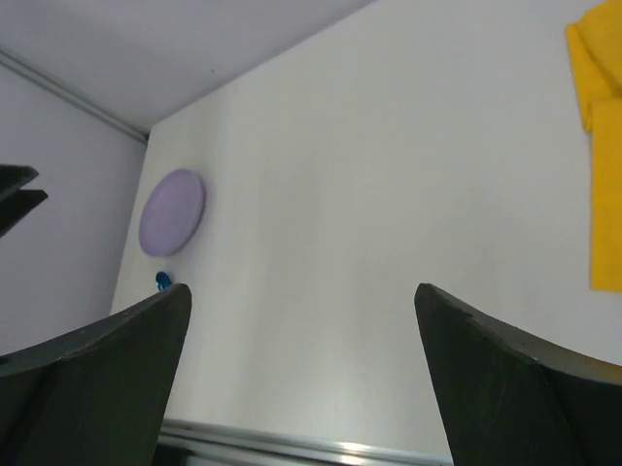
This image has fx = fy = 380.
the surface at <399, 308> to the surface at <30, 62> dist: 0.959m
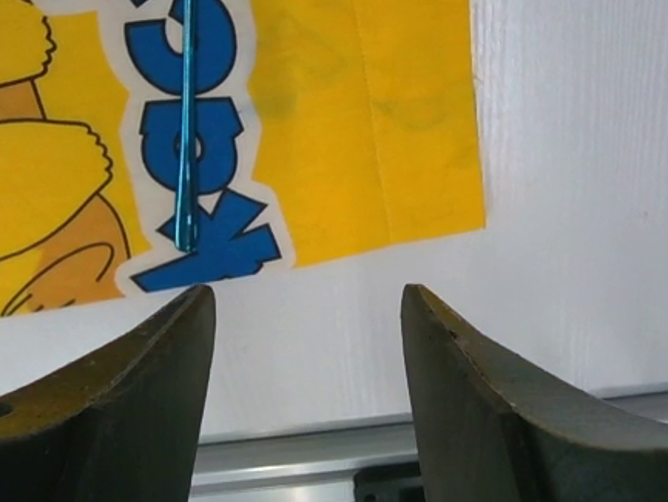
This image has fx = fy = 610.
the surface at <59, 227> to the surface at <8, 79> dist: 0.070m
